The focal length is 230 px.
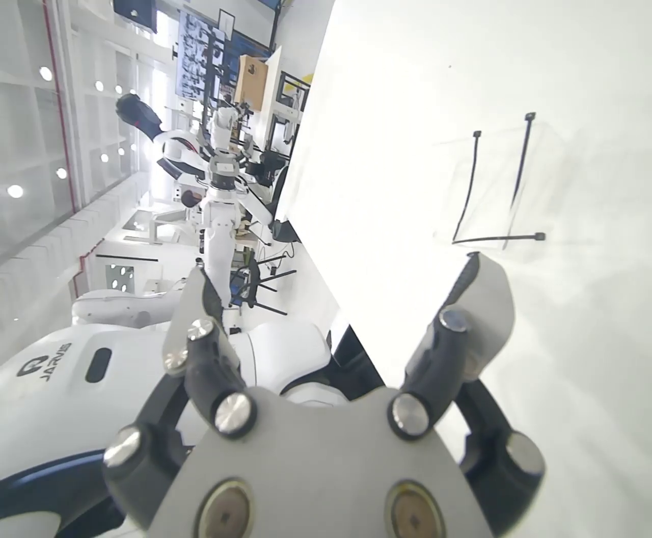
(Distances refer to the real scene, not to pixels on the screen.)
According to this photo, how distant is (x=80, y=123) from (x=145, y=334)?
17.624 ft

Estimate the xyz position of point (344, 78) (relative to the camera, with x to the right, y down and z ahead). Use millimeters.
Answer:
(4, -385, 502)

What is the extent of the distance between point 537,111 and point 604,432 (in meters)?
0.228

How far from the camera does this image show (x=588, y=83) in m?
0.160

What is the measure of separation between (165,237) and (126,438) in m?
5.460

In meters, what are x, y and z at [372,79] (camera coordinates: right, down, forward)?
(0.052, -0.309, 0.406)

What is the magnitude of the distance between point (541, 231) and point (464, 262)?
0.210ft

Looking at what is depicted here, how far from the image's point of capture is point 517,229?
0.615ft

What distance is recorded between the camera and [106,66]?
3689 mm

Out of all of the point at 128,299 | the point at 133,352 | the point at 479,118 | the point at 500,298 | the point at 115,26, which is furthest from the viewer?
the point at 115,26

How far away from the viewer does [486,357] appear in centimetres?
7.6

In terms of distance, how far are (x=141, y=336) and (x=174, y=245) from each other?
4.864 metres

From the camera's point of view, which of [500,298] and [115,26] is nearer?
[500,298]

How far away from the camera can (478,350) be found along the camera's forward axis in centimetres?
7.7

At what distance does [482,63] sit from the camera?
22.9 centimetres

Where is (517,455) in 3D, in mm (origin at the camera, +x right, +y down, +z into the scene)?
(48, 56, 62)

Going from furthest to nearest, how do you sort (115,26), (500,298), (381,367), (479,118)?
(115,26) → (381,367) → (479,118) → (500,298)

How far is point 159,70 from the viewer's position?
3.845 meters

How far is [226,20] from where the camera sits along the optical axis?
12.554 ft

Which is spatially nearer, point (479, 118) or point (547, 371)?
point (547, 371)

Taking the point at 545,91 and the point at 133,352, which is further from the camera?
the point at 133,352

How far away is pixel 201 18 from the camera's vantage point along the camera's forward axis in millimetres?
3696

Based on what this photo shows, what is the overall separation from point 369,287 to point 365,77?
39.1cm
